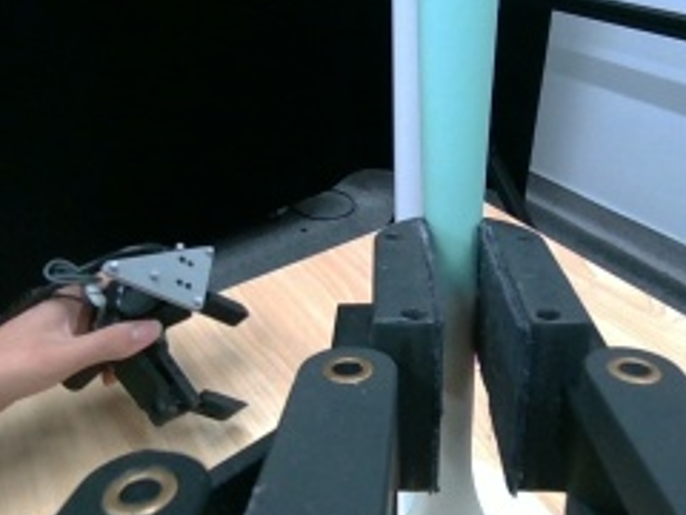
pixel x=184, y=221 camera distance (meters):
1.697
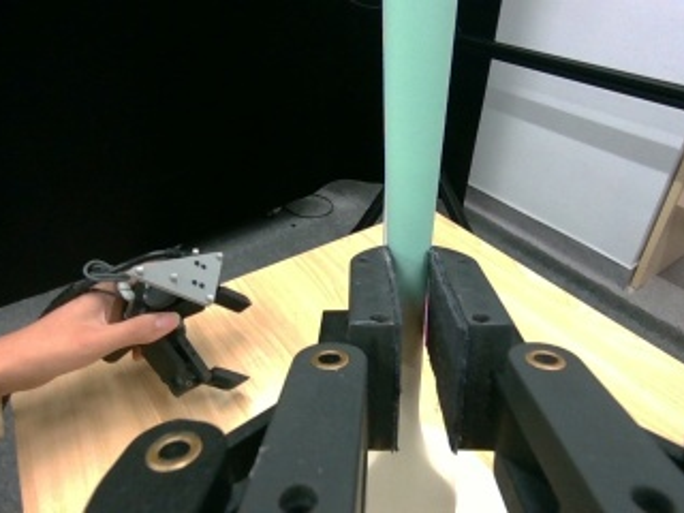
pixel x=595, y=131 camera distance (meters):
1.355
